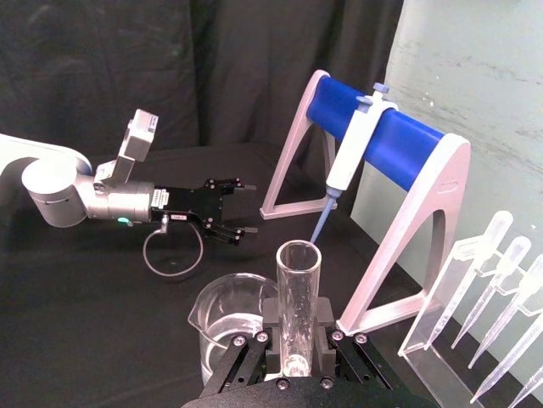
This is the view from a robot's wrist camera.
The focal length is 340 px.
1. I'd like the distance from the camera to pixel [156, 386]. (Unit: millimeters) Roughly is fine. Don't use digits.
three hundred seventy millimetres
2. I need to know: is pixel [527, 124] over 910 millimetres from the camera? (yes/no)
no
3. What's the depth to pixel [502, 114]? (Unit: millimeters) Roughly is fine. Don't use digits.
six hundred fifty-three millimetres
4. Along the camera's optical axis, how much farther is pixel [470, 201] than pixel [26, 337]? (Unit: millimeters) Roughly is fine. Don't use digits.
three hundred forty-nine millimetres
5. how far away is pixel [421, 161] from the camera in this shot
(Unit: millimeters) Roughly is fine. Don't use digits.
three hundred fifty-seven millimetres
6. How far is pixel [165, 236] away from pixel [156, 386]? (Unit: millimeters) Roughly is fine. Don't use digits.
two hundred fifty-nine millimetres
